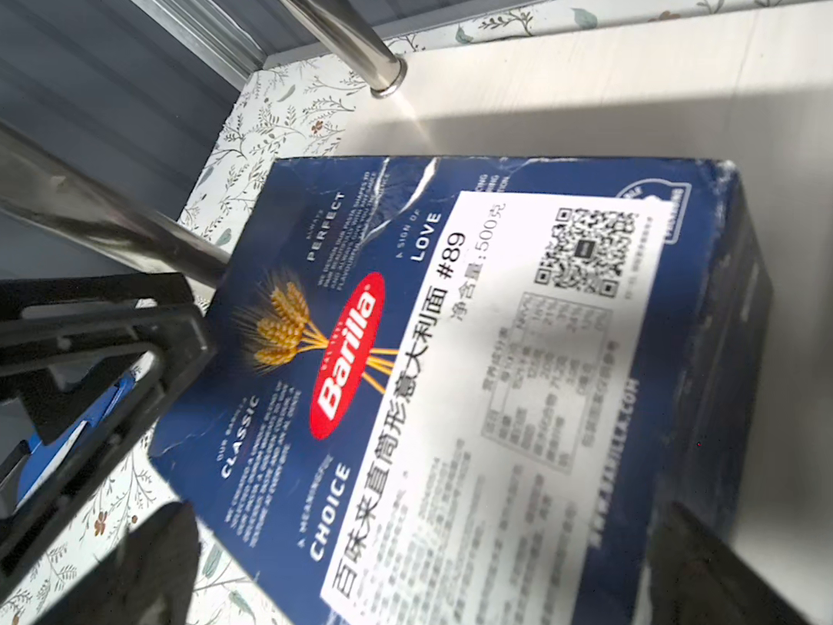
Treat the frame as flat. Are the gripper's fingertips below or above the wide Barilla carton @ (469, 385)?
below
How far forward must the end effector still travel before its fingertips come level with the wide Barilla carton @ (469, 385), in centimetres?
4.2
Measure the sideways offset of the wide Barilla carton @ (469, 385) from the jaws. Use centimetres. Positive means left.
-1.4
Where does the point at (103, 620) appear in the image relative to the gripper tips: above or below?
below
